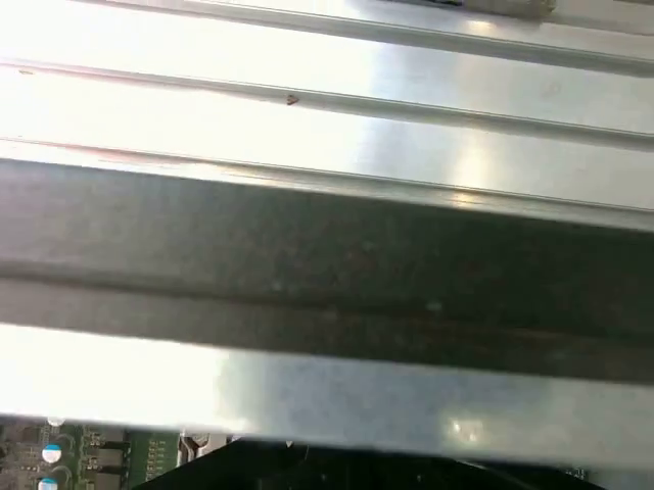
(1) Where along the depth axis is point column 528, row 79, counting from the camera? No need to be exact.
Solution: 21cm
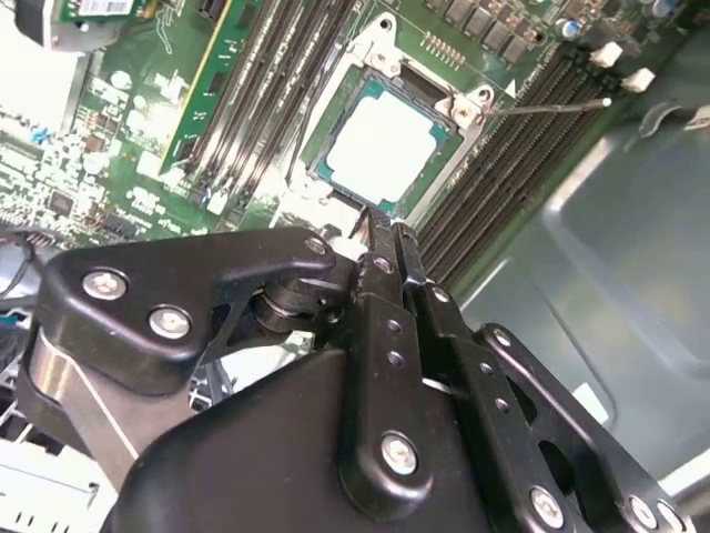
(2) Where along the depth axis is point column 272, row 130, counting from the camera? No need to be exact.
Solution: 21cm
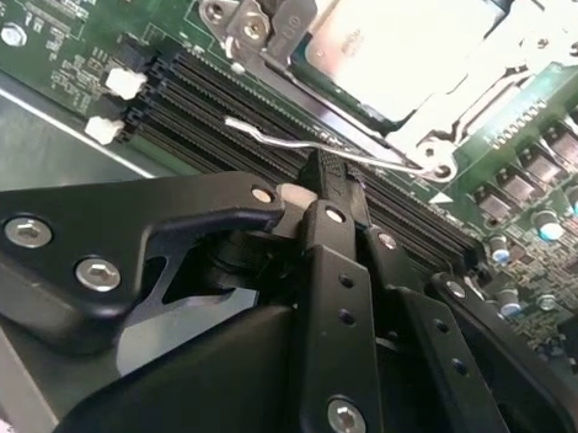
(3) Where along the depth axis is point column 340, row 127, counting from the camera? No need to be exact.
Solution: 17cm
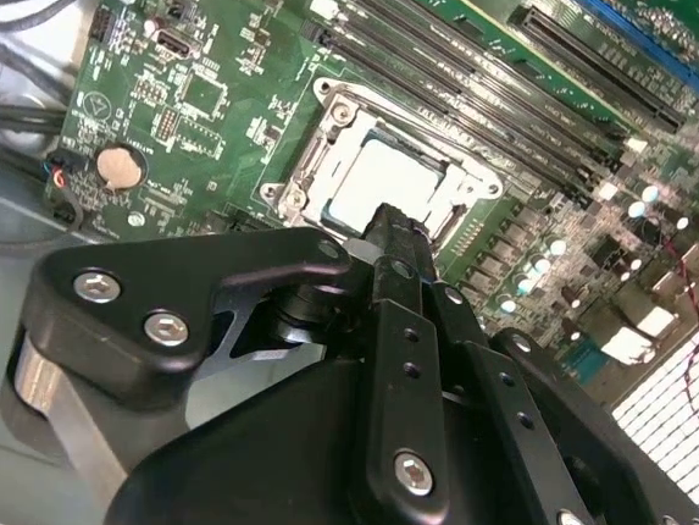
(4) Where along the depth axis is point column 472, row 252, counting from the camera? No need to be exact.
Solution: 25cm
